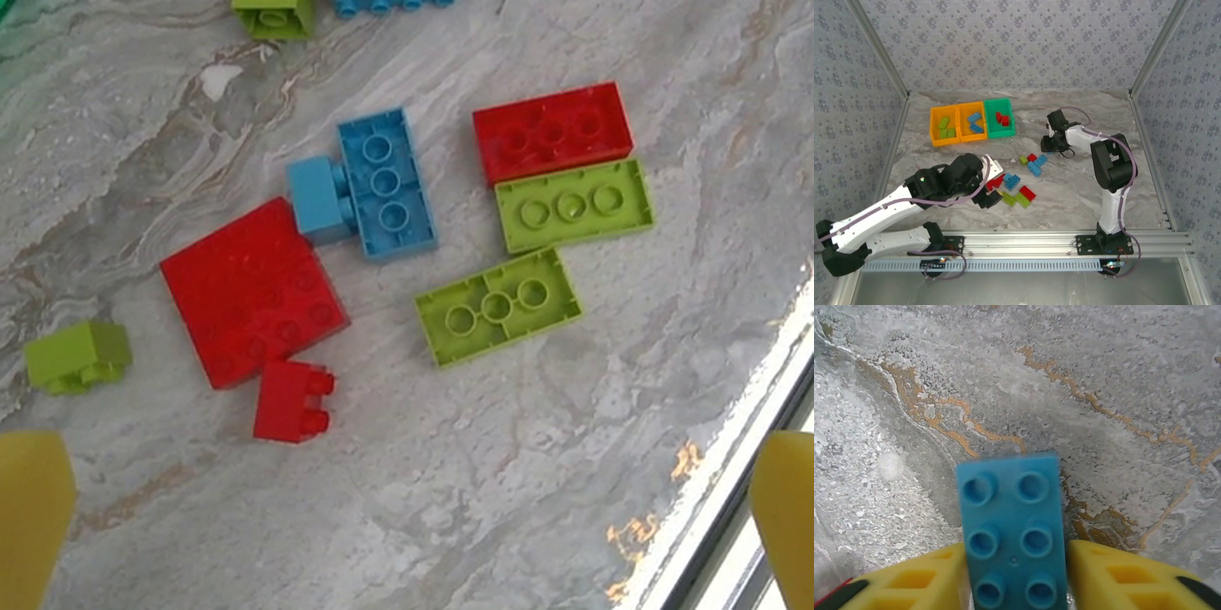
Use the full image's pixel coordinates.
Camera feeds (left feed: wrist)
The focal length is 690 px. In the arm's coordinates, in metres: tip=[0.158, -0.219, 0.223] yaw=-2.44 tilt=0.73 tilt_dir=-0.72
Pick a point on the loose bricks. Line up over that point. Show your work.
Loose bricks: at (390, 182)
Going straight down, the gripper lands at: (473, 428)
Gap right in the image ≈ -0.034 m
Gap up in the image ≈ 0.104 m
Image right, in the arm's axes = (cos(yaw), sin(yaw)) = (cos(-2.44), sin(-2.44)) = (-0.764, -0.645)
Image up, in the arm's axes = (-sin(yaw), cos(yaw)) = (0.645, -0.764)
Move = gap right · image right + gap up · image up = -0.034 · (-0.764, -0.645) + 0.104 · (0.645, -0.764) = (0.093, -0.058) m
Target = tip + move = (0.158, -0.219) + (0.093, -0.058) = (0.251, -0.277) m
Length of the move = √(0.093² + (-0.058)²) = 0.110 m
Lined up already (within 0.02 m)? 0.110 ≥ 0.02, so no
